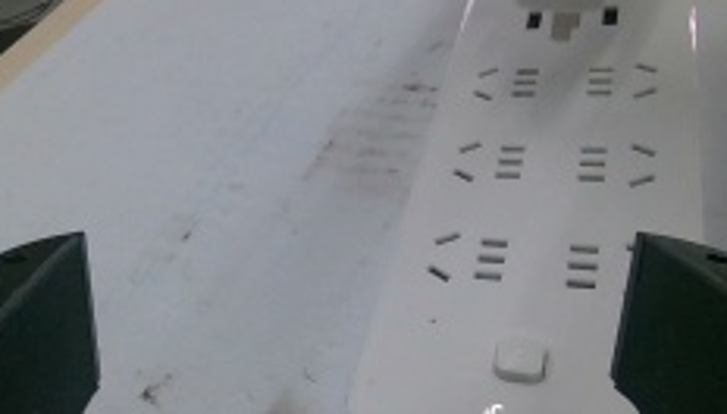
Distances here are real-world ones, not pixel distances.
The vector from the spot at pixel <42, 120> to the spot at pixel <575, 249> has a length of 30.8cm.
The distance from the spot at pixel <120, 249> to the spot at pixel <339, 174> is 10.1cm.
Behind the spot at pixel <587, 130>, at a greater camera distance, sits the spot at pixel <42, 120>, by 14.1cm.
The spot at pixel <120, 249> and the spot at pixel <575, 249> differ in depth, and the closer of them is the spot at pixel <575, 249>.
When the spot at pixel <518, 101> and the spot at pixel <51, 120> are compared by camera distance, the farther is the spot at pixel <51, 120>.
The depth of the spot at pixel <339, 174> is 29.2cm.
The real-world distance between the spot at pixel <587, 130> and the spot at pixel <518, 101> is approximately 2.9cm.
